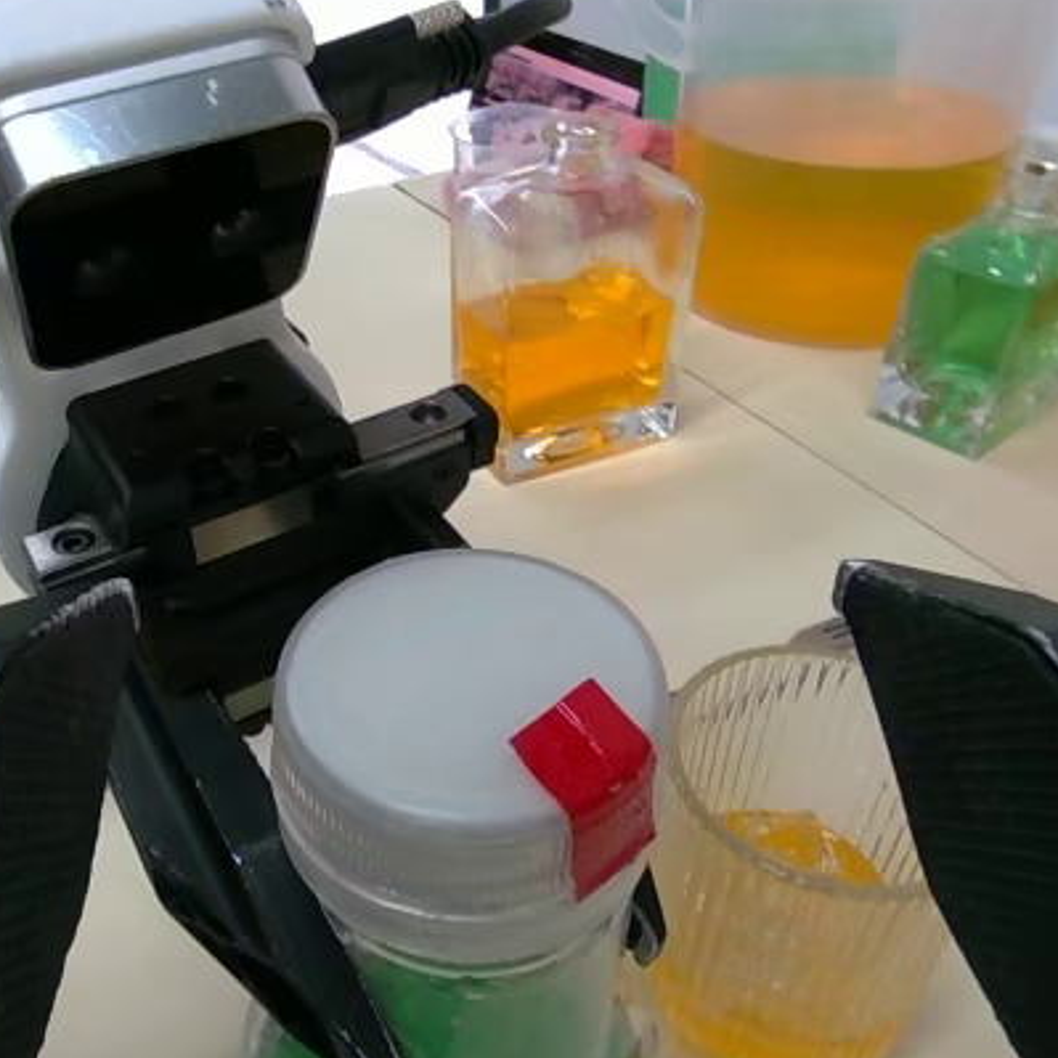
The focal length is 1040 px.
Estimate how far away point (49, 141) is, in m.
0.110
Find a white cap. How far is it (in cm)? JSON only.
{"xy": [425, 836], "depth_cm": 8.6}
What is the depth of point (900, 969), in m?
0.207
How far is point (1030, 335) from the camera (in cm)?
43.6
